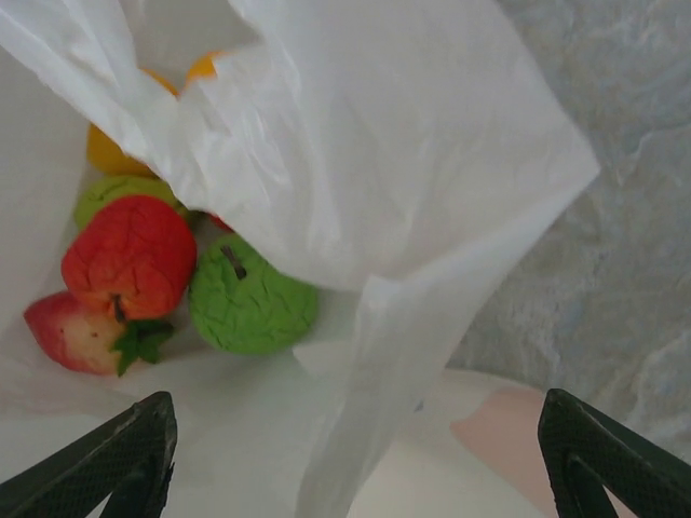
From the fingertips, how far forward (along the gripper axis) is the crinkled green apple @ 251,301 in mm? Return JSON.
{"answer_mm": 110}
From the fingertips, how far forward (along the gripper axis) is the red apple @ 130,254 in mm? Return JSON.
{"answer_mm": 107}
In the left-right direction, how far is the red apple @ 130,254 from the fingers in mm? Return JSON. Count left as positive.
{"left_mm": 106}
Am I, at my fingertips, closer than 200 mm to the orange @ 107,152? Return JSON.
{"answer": false}
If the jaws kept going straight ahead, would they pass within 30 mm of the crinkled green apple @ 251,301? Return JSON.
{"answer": false}
